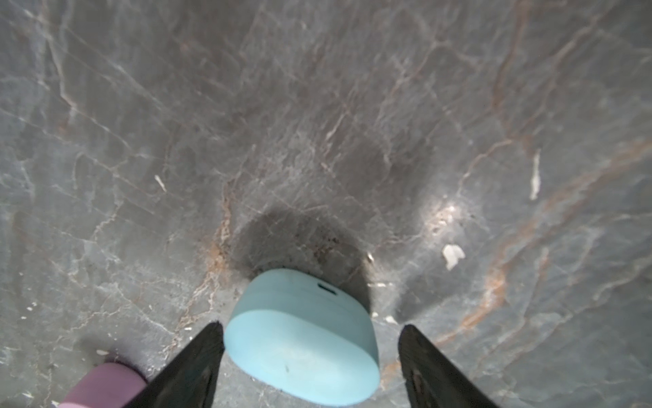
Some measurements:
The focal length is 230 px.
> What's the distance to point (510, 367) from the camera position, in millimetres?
104 mm
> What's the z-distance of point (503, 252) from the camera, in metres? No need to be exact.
0.08 m
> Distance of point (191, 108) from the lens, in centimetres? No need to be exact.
8 cm
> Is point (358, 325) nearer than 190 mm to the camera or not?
Yes
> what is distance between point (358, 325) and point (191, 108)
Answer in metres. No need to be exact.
0.09 m
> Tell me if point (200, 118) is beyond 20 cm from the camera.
No
